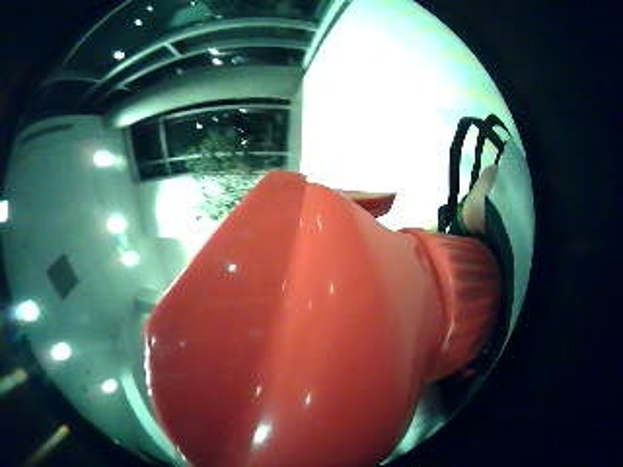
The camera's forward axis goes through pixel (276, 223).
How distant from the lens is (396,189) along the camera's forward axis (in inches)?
8.47

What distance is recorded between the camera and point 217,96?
5.963 ft
